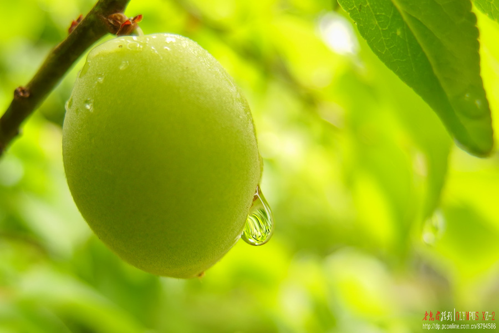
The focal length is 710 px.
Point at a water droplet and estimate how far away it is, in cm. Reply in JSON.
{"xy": [258, 221], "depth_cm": 9.7}
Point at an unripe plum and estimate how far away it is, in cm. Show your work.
Location: (161, 154)
Edges: (132, 37), (191, 277)
Span in the image = sqrt((191 - 132)^2 + (277 - 37)^2) = 247 px
Physical span: about 2.9 cm
Depth = focal length * physical span / span in the image = 710 * 2.9 / 247 = 8.3 cm
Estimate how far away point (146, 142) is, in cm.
8.2
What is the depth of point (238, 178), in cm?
8.5
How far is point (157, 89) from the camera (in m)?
0.08
